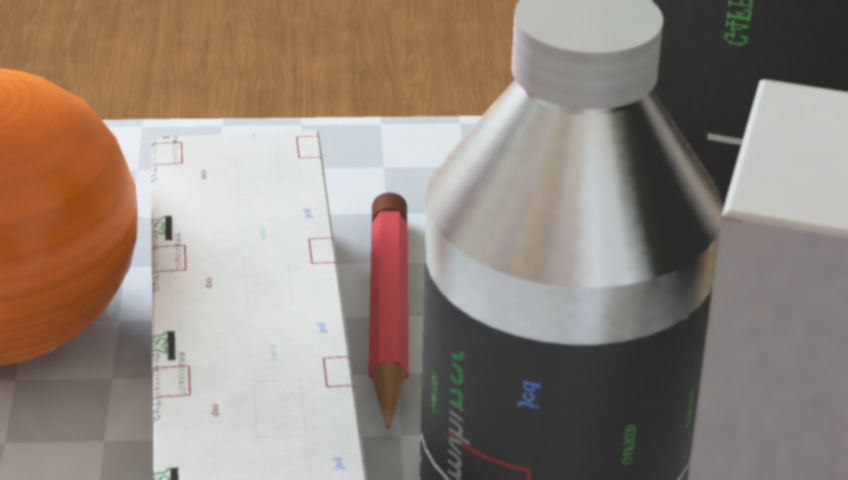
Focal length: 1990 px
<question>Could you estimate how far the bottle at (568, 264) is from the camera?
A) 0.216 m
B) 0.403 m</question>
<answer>B</answer>
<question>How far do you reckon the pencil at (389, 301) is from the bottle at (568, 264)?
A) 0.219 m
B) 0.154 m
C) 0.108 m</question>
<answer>B</answer>
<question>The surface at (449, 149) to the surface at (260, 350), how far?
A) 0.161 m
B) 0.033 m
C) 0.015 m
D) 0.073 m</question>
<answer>A</answer>
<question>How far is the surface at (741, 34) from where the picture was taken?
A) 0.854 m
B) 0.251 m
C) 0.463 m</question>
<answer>C</answer>
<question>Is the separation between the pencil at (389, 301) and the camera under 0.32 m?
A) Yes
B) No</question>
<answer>B</answer>
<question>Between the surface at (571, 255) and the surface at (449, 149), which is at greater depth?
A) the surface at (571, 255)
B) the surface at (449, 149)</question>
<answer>B</answer>
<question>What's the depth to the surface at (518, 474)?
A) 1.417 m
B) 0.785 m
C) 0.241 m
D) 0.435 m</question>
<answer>D</answer>
